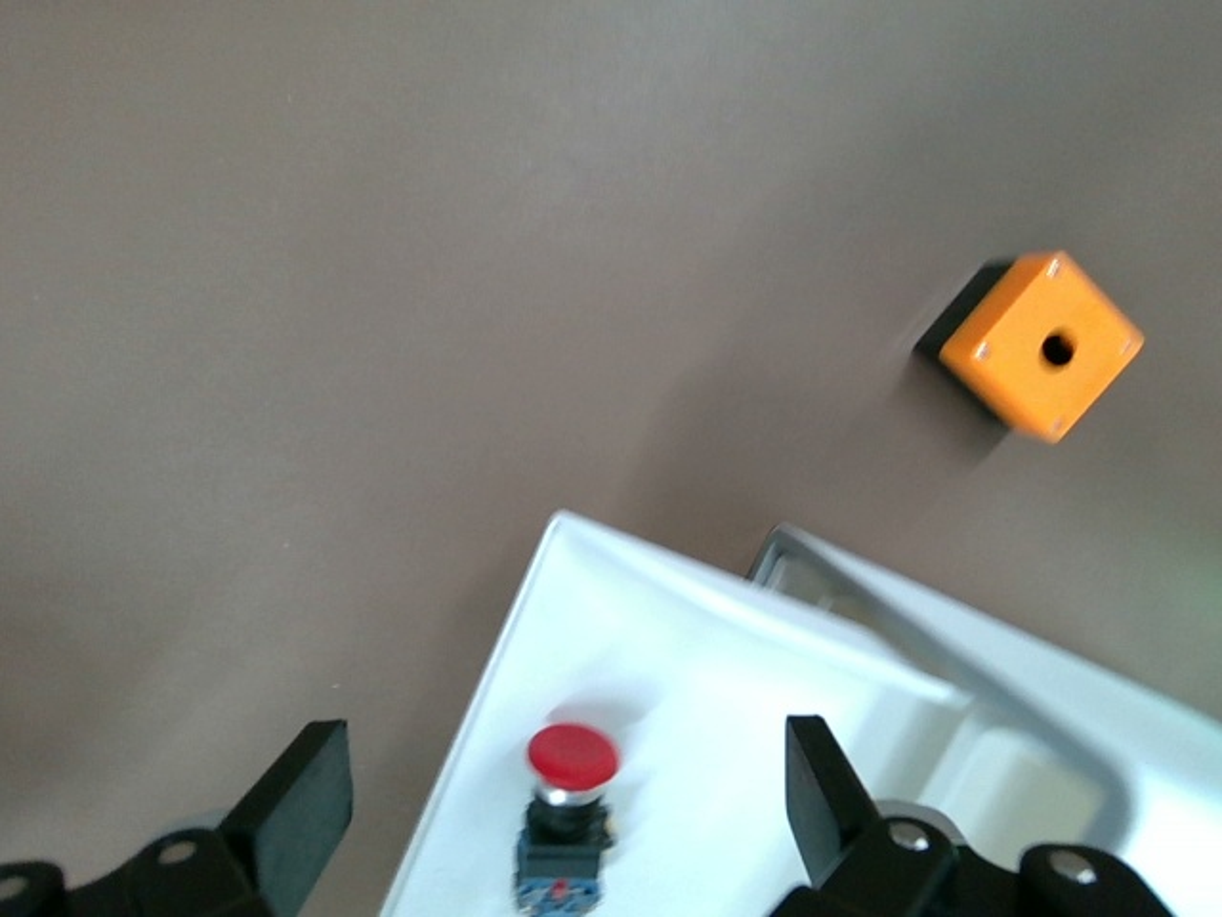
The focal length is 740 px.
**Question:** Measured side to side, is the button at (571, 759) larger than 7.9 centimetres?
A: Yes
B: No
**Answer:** B: No

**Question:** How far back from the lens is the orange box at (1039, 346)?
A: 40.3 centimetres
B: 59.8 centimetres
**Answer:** A: 40.3 centimetres

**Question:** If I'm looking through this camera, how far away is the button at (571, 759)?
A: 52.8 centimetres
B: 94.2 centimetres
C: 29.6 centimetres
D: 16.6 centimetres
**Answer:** C: 29.6 centimetres

